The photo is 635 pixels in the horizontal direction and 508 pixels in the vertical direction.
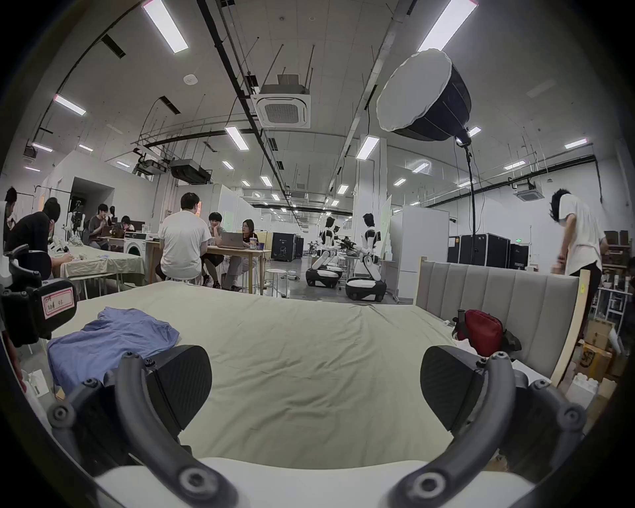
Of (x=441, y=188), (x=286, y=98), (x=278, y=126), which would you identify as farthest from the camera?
(x=441, y=188)

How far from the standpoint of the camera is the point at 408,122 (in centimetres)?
92.5

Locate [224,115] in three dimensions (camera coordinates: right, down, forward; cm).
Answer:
(-299.2, -445.7, 448.9)

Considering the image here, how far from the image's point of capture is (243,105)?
9.059ft

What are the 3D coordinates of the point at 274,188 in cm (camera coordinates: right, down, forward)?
(-202.3, -306.6, 827.3)

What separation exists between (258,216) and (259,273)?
6.426 m

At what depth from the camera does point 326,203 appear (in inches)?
331.64

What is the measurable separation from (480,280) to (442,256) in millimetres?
2795

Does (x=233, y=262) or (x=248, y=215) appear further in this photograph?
(x=248, y=215)

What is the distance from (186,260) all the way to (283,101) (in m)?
2.845

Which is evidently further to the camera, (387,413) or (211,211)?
(211,211)

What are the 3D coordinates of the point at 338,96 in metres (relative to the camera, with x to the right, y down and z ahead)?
(0.574, -4.257, 3.880)

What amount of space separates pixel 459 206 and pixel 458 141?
6.954 meters

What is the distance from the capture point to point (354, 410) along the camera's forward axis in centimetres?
33.4

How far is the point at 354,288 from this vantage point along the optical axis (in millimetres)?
3108

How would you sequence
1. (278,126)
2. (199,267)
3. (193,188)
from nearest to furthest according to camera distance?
(199,267), (278,126), (193,188)

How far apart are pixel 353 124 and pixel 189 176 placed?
19.240 ft

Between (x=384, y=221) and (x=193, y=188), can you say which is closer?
(x=384, y=221)

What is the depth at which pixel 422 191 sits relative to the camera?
23.453ft

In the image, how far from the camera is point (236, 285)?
8.392 ft

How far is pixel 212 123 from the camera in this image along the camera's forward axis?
4723 mm

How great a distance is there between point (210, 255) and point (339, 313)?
2430mm

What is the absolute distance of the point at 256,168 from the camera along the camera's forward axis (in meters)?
7.337
